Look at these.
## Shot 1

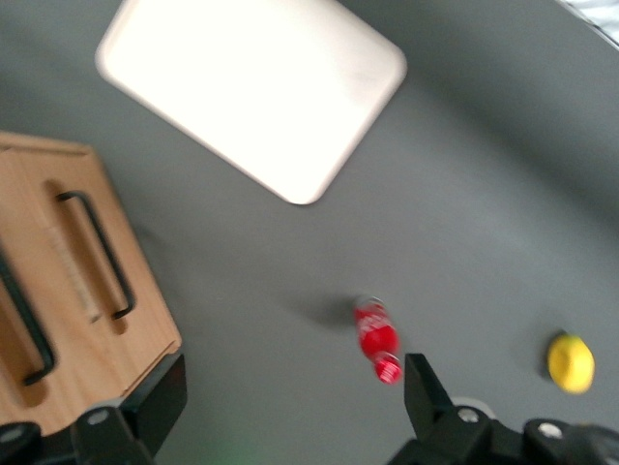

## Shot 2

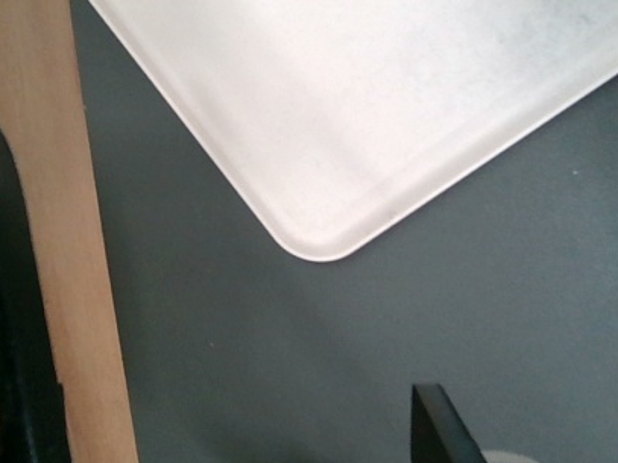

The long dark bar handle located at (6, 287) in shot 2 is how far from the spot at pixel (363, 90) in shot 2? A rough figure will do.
11in.
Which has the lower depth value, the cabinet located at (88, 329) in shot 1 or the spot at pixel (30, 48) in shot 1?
The cabinet located at (88, 329) in shot 1.
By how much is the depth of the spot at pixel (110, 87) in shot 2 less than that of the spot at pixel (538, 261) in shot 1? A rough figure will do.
9in.
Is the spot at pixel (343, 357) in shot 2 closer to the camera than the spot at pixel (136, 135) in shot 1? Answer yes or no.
Yes.
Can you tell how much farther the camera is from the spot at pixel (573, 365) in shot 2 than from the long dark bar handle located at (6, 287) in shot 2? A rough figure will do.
11in.
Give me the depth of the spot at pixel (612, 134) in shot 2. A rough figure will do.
13in.
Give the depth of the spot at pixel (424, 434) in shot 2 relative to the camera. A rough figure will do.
5in.
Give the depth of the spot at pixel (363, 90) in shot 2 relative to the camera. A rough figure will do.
14in.
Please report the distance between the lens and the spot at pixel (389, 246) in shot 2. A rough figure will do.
15in.
